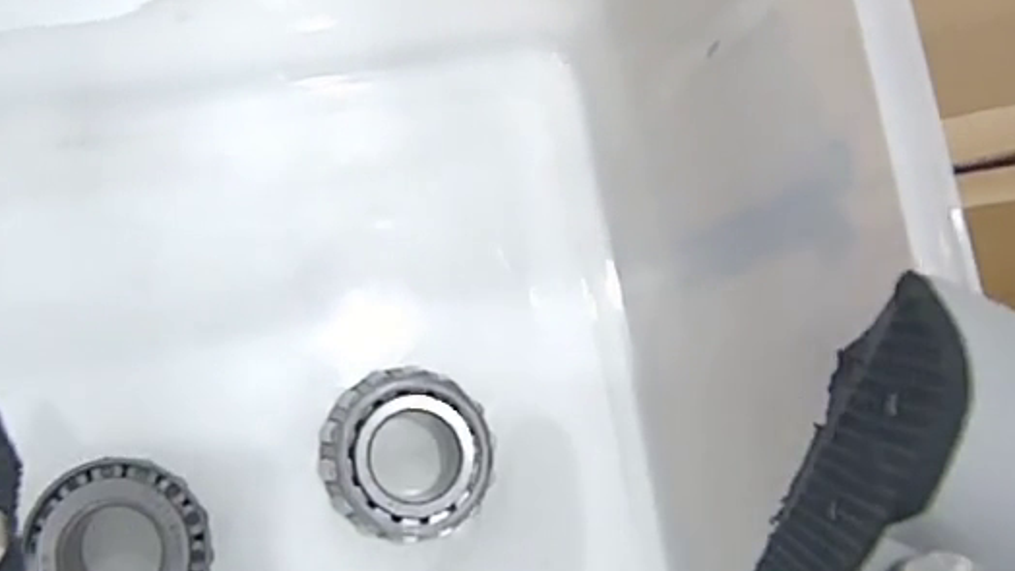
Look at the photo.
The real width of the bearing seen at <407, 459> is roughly 37 mm.
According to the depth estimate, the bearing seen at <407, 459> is 203 mm from the camera.
